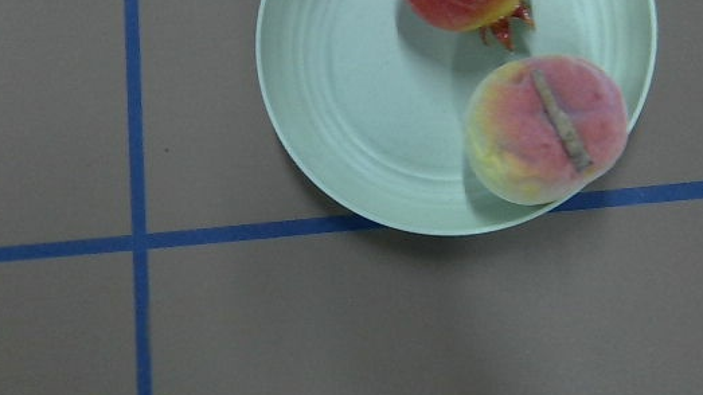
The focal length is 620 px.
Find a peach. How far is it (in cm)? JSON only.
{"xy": [546, 121], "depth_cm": 30.4}
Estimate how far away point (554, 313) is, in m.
0.37
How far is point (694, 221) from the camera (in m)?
0.36
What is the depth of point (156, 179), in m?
0.40
